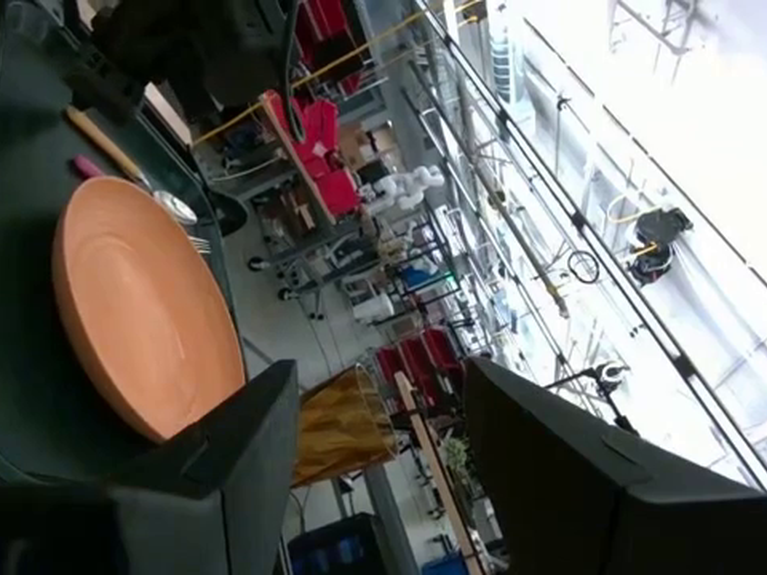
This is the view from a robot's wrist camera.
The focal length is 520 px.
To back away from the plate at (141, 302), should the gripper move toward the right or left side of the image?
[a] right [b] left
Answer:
[a] right
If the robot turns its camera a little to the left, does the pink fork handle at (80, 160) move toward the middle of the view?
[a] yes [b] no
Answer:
[a] yes
